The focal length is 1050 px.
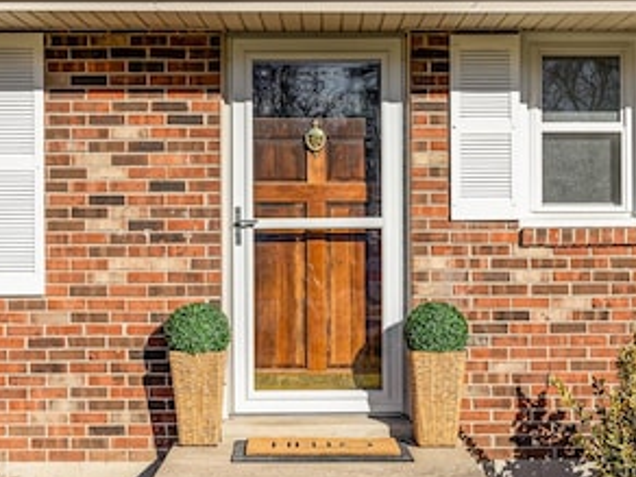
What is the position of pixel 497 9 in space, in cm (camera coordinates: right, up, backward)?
(85, 109, -501)

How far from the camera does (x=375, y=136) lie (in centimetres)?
568

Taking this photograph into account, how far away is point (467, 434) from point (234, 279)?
1.46 m

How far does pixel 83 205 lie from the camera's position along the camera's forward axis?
5.44 metres

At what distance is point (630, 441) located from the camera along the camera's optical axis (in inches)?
188

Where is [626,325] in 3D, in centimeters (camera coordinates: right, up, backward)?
(159, -45, -544)

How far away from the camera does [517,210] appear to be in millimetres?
5450

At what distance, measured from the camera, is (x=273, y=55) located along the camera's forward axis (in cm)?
562

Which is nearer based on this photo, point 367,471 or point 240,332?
point 367,471

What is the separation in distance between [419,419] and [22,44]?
2753 millimetres

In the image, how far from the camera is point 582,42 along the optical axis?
5.57 meters

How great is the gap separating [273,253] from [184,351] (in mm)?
848

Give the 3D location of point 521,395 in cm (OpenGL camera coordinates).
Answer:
(105, -81, -544)

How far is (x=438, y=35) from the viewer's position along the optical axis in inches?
215

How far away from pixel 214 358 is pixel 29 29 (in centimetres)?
193

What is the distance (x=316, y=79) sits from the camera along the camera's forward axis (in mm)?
5670

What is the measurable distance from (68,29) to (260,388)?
2133 millimetres

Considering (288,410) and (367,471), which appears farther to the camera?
(288,410)

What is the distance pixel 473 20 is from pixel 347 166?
1020 millimetres

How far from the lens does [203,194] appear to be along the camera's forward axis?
17.9ft
